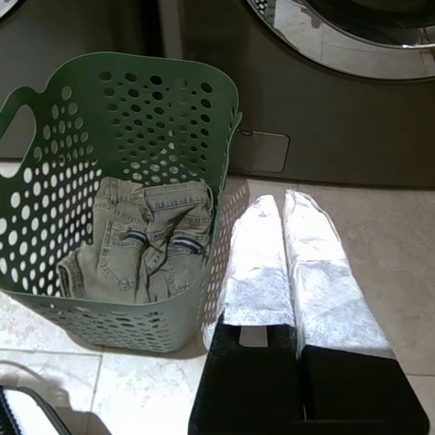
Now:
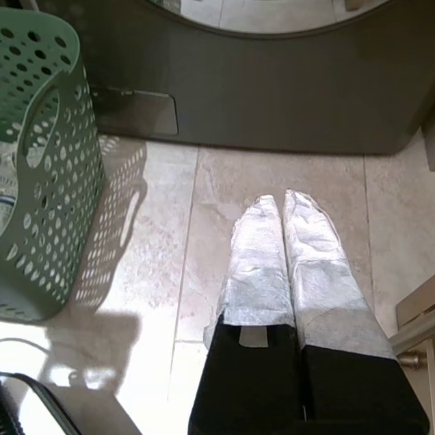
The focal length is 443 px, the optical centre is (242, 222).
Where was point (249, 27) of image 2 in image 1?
[384, 73]
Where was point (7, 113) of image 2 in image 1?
[130, 153]
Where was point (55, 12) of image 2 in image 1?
[199, 61]
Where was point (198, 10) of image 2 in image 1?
[343, 59]
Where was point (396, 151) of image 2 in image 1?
out of view
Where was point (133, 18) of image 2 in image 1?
[275, 66]
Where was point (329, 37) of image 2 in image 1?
out of view
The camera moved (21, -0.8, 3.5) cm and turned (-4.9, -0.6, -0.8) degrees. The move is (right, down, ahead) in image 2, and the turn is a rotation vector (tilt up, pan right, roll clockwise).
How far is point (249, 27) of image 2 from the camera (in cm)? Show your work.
Match in image 1: (384, 73)
Lens distortion: small
With the camera's turn undone = (384, 73) rotated by (4.9, 0.6, 0.8) degrees = (396, 31)
Shift in x = 396 − 249 = 147 px
Pixels from centre = 396 − 242 = 154 px
Depth = (focal length × move right − pixels from centre × move ahead) ÷ shift = (443 × 21 − 154 × 3.5) ÷ 147 = (9303 − 539) ÷ 147 = 8764 ÷ 147 = 59.6 cm
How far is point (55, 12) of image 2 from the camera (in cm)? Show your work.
Match in image 1: (199, 61)
Lens distortion: small
With the camera's turn undone = (199, 61) rotated by (4.9, 0.6, 0.8) degrees = (205, 16)
Shift in x = 205 − 55 = 150 px
Pixels from centre = 205 − 242 = -37 px
Depth = (focal length × move right − pixels from centre × move ahead) ÷ shift = (443 × 21 − (-37) × 3.5) ÷ 150 = (9303 − (-129.5)) ÷ 150 = 9432.5 ÷ 150 = 62.9 cm
